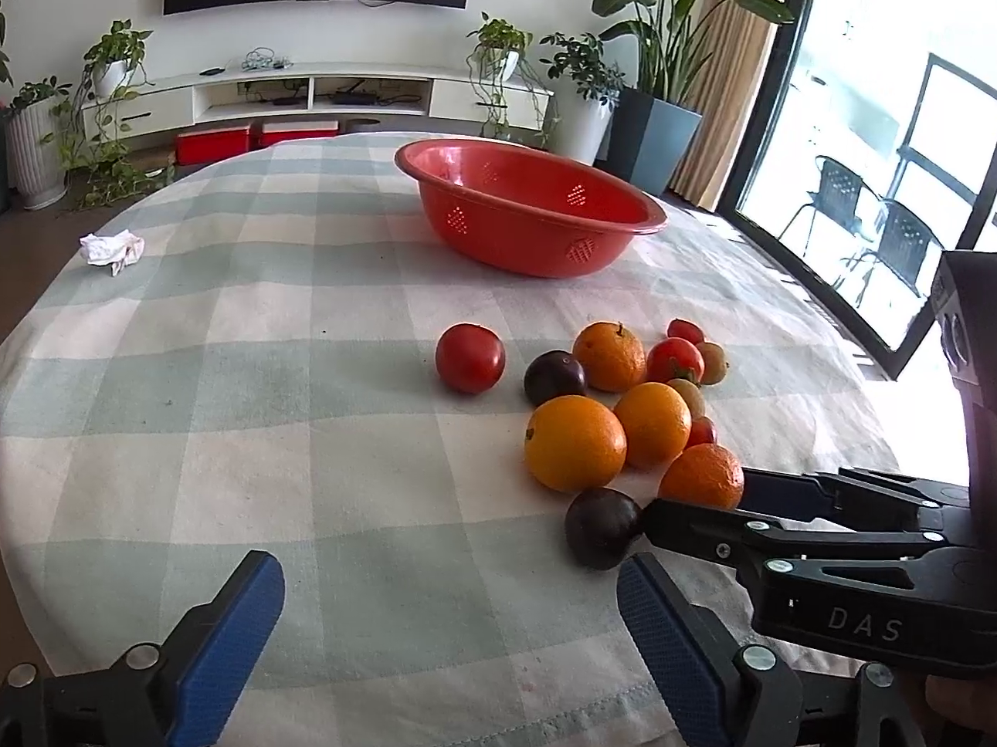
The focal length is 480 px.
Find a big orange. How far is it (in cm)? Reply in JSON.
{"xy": [573, 438], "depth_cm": 16.8}
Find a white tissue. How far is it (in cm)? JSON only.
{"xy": [101, 250], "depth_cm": 22.6}
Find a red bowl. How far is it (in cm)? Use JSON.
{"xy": [517, 208], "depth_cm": 23.2}
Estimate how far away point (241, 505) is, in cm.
16.0
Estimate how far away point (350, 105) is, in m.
1.662
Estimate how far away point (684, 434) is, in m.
0.189
